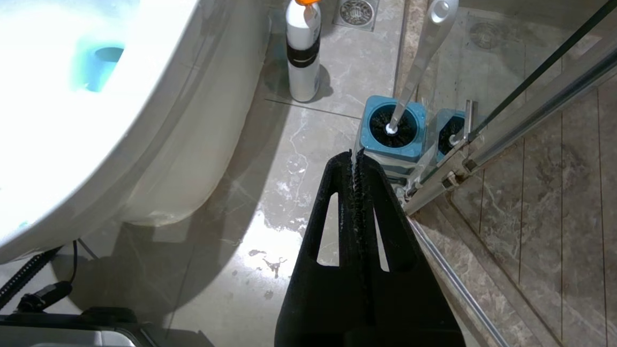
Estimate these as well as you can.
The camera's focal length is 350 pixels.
depth to the toilet at column 213, row 124 = 62.9 cm
direct distance the white cleaner bottle at column 302, row 46–pixel column 199, row 283 = 47.0 cm
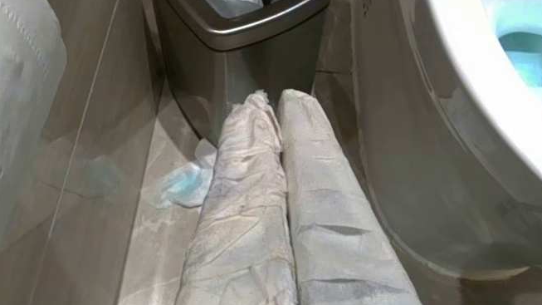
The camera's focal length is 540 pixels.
depth to the bin at column 234, row 1 = 68.8 cm
direct distance pixel column 6, row 35–pixel column 117, row 10 = 45.9 cm
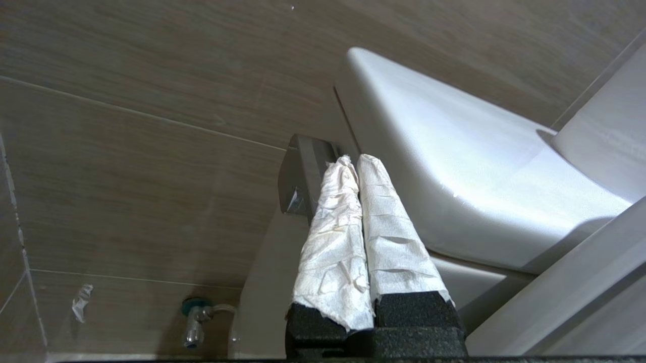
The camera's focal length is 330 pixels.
depth to pixel column 13, row 39 = 28.4 cm
direct distance pixel column 285, row 125–pixel column 378, row 93 = 22.5 cm
